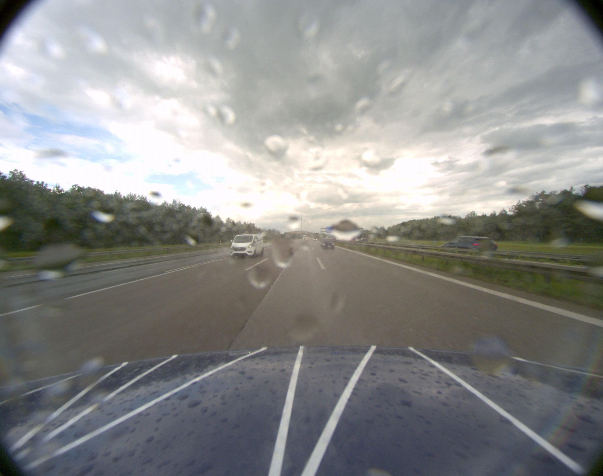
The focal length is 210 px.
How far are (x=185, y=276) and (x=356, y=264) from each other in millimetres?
8835

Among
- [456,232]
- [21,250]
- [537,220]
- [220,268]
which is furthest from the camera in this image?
[456,232]

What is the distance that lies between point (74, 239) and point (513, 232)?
86326 millimetres

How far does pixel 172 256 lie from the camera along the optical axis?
22771 mm

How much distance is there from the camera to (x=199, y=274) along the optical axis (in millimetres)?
10491

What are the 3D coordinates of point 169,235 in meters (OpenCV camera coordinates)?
(-26.85, -1.02, 42.77)

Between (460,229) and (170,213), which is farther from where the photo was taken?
(460,229)

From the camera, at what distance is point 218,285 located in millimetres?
7699

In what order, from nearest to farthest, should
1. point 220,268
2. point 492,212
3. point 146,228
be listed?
1. point 220,268
2. point 146,228
3. point 492,212

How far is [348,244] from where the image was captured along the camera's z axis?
3205cm

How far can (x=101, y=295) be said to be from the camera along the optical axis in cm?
683

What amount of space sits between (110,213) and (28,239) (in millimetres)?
10203

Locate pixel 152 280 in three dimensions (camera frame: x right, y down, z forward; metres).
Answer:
(-6.39, 1.71, 9.02)

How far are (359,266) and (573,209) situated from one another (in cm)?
5787

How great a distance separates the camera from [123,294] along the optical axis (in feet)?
22.3

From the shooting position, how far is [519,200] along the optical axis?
58.7m

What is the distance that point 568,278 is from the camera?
4918mm

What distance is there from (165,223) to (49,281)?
1374 inches

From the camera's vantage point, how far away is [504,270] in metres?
6.47

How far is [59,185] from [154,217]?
13.9m

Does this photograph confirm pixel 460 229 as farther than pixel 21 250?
Yes

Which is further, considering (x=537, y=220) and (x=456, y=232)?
(x=456, y=232)

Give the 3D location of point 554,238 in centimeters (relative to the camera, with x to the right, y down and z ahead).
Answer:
(5061, -38, 4260)
